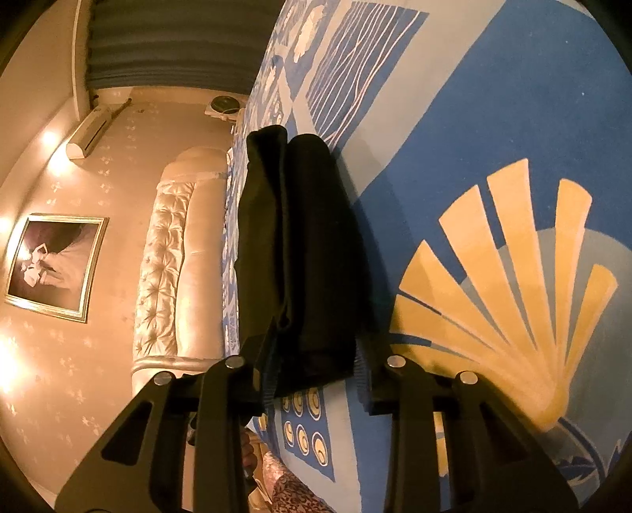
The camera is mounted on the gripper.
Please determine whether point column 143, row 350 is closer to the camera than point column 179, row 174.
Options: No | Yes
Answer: Yes
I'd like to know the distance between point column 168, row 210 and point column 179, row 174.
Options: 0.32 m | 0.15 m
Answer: 0.32 m
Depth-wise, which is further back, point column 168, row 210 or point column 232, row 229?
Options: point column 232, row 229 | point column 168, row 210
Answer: point column 168, row 210
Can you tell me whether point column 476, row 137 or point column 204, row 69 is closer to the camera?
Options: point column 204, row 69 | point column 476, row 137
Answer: point column 476, row 137
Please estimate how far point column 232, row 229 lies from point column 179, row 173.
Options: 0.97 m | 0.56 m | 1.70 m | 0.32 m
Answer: 0.97 m
